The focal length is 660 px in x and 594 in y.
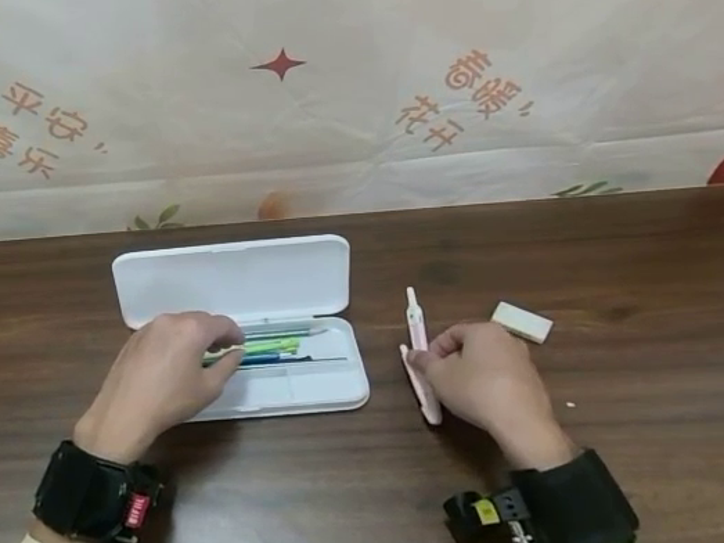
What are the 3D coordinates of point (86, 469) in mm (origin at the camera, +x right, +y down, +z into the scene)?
(-169, 141, 400)

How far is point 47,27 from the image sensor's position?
43.9cm

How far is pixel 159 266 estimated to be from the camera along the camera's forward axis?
54.1 centimetres

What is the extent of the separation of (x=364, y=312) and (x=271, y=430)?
0.15 m

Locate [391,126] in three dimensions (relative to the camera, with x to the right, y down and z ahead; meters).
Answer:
(0.026, -0.146, 0.618)

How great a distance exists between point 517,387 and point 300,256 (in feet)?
0.64

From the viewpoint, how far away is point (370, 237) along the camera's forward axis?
70.5 centimetres

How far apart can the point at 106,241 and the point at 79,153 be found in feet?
0.50

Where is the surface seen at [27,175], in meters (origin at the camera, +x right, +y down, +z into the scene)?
(-0.308, -0.097, 0.562)

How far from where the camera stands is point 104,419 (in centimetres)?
41.7

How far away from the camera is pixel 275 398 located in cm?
56.4

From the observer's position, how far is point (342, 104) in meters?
0.58

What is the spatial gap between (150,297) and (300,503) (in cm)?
21.6

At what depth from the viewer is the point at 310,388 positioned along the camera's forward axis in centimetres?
57.4

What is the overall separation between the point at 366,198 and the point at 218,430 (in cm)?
30.3

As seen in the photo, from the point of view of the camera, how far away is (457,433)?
566 millimetres

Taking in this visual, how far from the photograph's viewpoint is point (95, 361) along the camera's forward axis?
57.4 centimetres

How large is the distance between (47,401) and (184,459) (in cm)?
13.5
